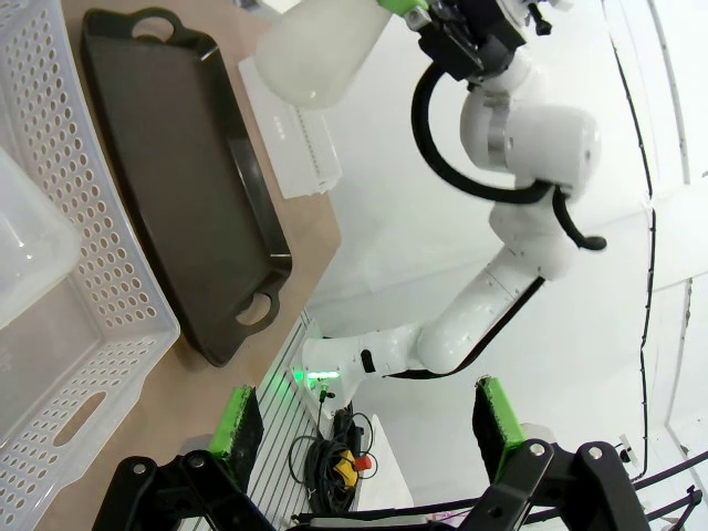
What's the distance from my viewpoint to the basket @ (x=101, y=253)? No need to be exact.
24 cm
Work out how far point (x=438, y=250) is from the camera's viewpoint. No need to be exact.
170 cm
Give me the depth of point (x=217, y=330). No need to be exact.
44 cm
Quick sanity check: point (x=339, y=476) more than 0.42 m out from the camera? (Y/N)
Y
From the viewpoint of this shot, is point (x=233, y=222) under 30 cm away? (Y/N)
N
